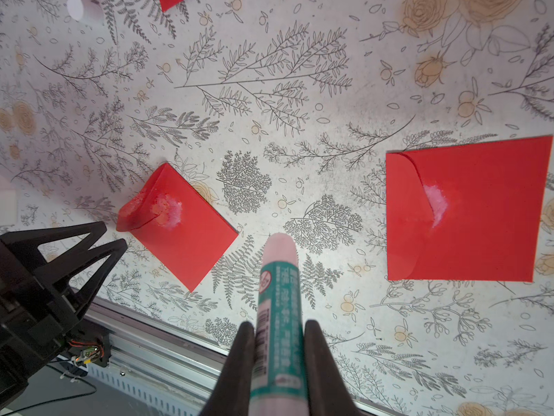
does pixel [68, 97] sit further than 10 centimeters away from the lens Yes.
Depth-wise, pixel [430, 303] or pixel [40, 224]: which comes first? Pixel [430, 303].
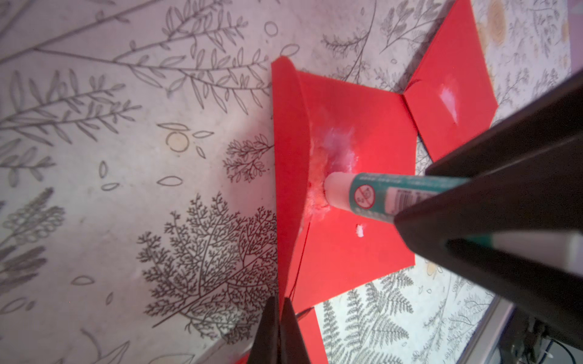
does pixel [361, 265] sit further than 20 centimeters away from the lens No.
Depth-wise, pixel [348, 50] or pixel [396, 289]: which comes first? Pixel [348, 50].
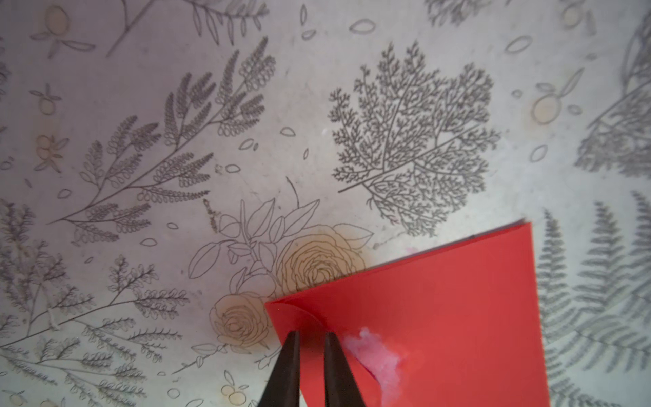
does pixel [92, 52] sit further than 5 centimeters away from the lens Yes.
